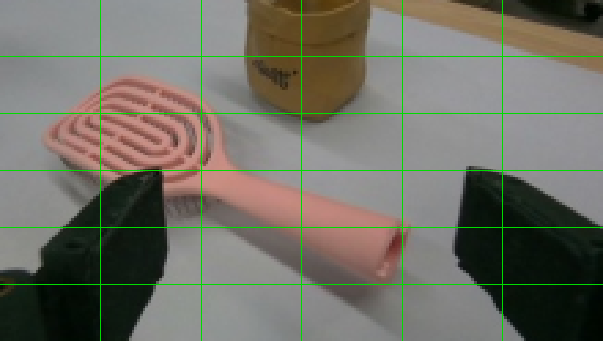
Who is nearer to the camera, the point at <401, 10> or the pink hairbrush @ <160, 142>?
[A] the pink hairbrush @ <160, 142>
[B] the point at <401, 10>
A
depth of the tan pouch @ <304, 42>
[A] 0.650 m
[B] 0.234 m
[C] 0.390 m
B
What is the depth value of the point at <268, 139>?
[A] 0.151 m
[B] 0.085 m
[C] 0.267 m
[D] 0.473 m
C
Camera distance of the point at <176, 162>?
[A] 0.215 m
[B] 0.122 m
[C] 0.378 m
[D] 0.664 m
A
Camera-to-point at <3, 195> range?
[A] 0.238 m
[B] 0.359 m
A
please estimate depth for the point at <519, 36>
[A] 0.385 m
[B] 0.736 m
A
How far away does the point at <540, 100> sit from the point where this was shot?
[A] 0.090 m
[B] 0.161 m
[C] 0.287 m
C
